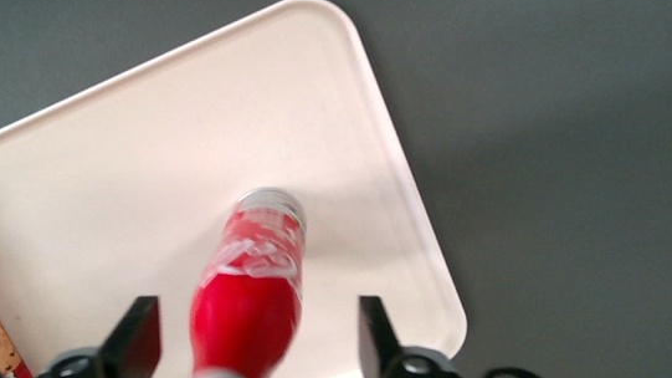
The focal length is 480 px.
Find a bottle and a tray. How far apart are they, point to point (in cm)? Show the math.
Bottle: at (247, 296), depth: about 17.2 cm
Tray: at (93, 205), depth: about 32.5 cm
Gap across the image: about 11.7 cm
Depth gap = 32.5 - 17.2 = 15.3 cm
Straight-line distance = sqrt(gap across the image^2 + depth gap^2) = sqrt(11.7^2 + 15.3^2) = 19.3 cm
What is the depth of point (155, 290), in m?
0.334
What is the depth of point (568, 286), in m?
0.315
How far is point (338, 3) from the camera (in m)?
0.290
